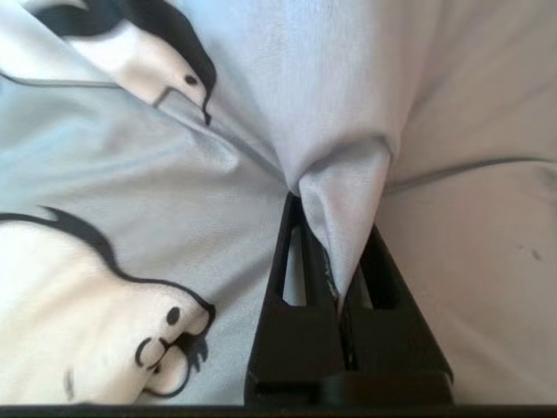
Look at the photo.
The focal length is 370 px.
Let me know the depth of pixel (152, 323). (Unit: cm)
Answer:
Pixel (152, 323) sits about 15.4 centimetres away.
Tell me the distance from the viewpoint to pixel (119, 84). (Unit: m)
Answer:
Maybe 0.162 metres.
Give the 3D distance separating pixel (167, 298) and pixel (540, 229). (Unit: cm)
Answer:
roughly 19.5 centimetres
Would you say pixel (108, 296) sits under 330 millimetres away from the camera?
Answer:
Yep.
